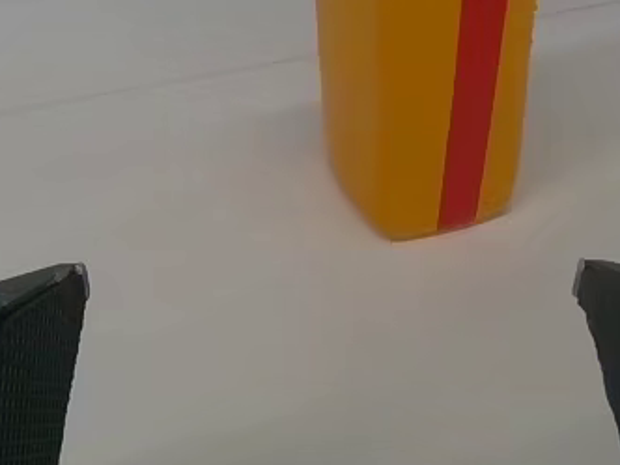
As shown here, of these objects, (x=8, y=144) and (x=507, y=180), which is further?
(x=8, y=144)

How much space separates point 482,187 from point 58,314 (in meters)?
0.133

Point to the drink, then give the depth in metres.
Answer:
[422,70], 0.174 metres

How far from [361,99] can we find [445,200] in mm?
35

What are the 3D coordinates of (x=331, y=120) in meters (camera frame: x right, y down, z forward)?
(0.006, -0.032, 0.213)

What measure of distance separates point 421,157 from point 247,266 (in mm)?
53

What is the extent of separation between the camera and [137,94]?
28.3cm

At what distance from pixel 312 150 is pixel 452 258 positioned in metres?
0.068

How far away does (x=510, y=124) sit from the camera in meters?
0.189

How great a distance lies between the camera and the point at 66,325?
0.308 ft

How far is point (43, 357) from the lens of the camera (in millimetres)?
84

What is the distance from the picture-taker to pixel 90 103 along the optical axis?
10.93 inches

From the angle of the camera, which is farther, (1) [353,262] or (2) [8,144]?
(2) [8,144]

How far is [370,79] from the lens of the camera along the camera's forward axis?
0.587 ft

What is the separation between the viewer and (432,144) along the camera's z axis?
0.609 ft

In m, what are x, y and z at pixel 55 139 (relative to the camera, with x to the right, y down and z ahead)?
(-0.091, -0.033, 0.257)

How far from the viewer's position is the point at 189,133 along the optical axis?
0.831ft
